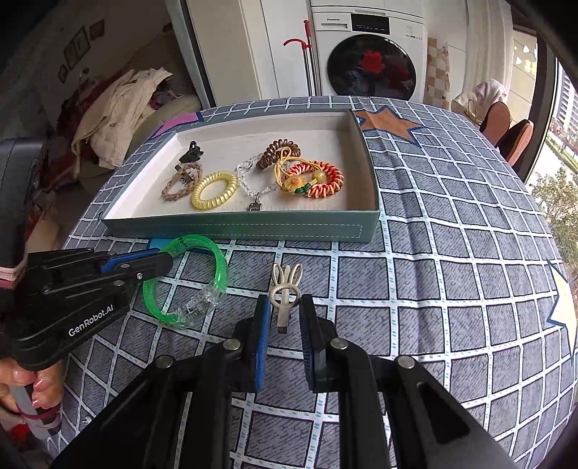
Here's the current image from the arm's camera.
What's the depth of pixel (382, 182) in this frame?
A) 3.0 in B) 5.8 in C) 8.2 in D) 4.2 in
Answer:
C) 8.2 in
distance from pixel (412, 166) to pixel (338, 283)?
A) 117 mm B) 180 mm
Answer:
B) 180 mm
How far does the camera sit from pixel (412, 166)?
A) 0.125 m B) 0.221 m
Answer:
B) 0.221 m
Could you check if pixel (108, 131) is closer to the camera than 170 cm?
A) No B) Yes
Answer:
B) Yes
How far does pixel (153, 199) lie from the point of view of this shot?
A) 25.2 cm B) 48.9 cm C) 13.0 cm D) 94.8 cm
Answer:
A) 25.2 cm
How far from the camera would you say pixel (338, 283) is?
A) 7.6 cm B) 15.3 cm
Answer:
B) 15.3 cm
